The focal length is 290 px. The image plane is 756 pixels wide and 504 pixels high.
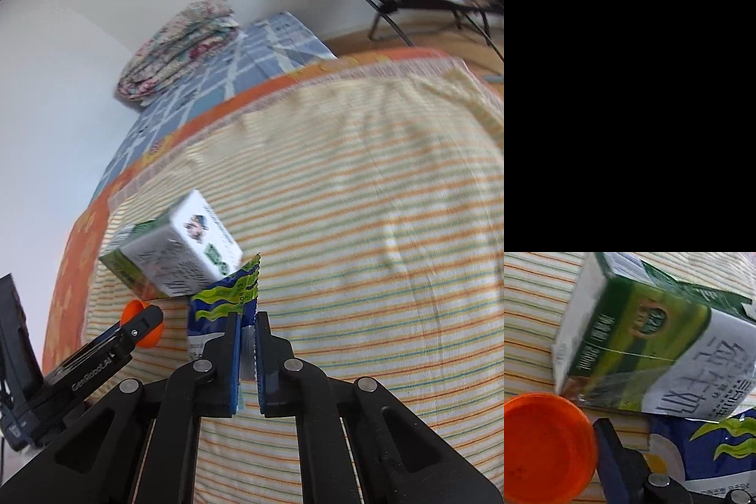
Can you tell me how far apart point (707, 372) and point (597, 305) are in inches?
2.53

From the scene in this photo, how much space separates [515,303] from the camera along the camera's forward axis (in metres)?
0.147

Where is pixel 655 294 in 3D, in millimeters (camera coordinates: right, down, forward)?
(10, -28, 97)

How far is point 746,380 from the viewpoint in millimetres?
144

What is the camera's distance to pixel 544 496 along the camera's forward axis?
105 millimetres

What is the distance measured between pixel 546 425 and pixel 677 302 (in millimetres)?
70

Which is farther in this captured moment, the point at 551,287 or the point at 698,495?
the point at 551,287

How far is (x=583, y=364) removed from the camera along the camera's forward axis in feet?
0.369

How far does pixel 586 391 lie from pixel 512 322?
0.191 ft

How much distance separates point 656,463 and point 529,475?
65 mm

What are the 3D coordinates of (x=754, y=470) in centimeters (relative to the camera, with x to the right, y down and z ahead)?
(7.2, 5.0, 14.4)

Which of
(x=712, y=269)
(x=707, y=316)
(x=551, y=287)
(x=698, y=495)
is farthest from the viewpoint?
(x=712, y=269)

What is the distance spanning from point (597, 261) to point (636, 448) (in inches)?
3.73

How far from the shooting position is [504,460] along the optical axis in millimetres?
103

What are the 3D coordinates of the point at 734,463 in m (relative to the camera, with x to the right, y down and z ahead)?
(0.060, 0.046, 0.146)

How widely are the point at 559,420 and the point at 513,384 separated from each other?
0.033m

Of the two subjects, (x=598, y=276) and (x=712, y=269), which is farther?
(x=712, y=269)

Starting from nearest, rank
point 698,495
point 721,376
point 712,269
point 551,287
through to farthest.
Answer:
point 698,495, point 721,376, point 551,287, point 712,269

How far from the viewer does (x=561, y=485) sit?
4.32 inches

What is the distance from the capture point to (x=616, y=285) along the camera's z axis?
91 mm

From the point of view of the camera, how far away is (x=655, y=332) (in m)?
0.109

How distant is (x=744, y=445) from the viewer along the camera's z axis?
0.497 feet

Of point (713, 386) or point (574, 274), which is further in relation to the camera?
point (574, 274)
